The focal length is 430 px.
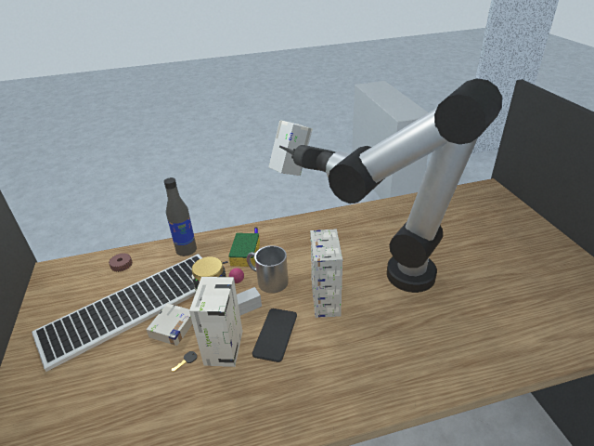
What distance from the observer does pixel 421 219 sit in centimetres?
97.7

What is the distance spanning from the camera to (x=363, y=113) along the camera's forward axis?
101.33 inches

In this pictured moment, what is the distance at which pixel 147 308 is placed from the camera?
41.50 inches

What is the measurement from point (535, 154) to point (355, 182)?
71.3 cm

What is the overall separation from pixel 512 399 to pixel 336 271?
1.01m

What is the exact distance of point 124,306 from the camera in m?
1.06

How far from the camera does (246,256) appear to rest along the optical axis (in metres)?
1.16

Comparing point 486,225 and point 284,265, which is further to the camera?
point 486,225

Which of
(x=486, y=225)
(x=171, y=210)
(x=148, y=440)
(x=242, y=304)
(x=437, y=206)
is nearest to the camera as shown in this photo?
(x=148, y=440)

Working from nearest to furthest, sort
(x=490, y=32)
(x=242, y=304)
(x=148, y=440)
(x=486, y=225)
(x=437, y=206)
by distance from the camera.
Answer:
(x=148, y=440) → (x=437, y=206) → (x=242, y=304) → (x=486, y=225) → (x=490, y=32)

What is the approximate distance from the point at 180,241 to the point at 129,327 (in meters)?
0.28

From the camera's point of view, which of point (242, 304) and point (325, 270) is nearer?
point (325, 270)

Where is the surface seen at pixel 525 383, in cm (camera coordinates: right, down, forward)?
(46.0, 32.2, 87.2)

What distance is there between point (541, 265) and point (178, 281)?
3.135ft

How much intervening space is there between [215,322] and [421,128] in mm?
553

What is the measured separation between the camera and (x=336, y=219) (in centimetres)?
134.8

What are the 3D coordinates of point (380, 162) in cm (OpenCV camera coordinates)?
(17.3, -12.6, 90.1)

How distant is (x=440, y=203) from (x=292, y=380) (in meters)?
0.49

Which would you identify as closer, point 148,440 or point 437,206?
point 148,440

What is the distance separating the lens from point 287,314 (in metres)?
1.03

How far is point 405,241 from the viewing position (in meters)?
1.02

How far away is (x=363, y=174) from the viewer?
0.91 metres

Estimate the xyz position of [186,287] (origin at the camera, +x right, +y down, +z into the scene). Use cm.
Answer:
(-28.3, 16.4, 110.6)
